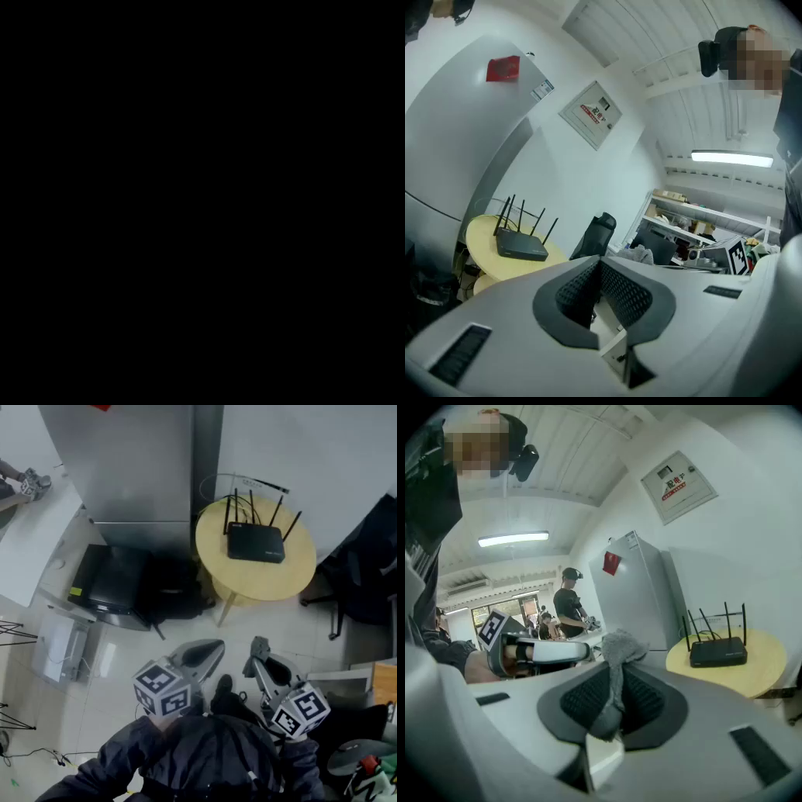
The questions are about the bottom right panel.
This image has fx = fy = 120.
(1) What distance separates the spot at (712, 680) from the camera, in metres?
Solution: 0.282 metres
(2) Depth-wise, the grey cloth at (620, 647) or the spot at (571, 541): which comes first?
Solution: The grey cloth at (620, 647)
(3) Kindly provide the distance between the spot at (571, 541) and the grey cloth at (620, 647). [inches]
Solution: 137.5 inches
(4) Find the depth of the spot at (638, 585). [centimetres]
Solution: 78.1 centimetres
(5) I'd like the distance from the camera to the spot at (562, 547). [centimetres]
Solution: 317.8 centimetres
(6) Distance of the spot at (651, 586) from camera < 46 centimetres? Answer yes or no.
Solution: No
